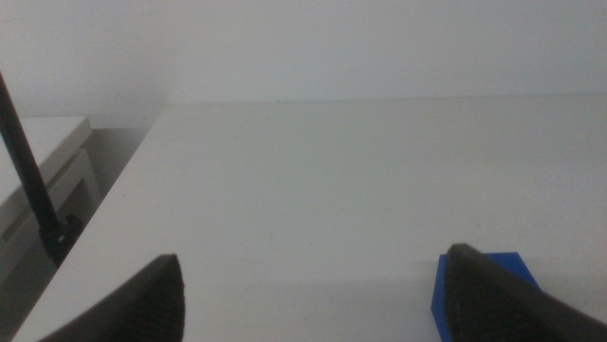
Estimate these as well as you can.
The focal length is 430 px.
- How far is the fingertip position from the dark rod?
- 39.3 cm
